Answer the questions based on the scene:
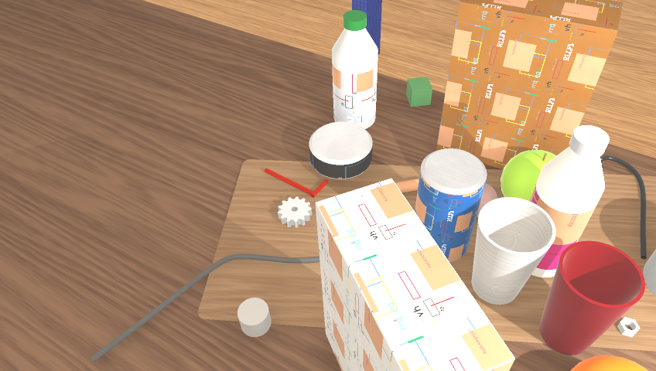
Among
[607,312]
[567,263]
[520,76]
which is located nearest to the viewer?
[607,312]

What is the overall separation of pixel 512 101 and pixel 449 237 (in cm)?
18.9

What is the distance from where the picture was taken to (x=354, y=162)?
662mm

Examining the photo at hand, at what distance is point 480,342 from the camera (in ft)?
0.989

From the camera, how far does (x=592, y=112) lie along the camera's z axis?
67.35 inches

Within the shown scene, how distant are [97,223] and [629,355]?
617 mm

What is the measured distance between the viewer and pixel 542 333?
51.6cm

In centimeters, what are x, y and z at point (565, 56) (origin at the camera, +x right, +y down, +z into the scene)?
(25.2, -13.7, 54.6)

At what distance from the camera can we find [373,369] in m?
0.363

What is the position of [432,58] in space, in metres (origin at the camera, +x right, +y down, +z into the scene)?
(0.397, -0.486, 1.965)

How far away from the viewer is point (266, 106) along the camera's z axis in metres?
0.804

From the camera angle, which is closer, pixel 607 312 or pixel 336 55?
pixel 607 312

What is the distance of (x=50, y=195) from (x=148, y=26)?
43.9 centimetres

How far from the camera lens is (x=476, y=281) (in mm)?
544

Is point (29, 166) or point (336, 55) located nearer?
point (336, 55)

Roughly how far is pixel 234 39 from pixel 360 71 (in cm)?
36.0

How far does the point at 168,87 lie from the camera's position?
84.7 centimetres
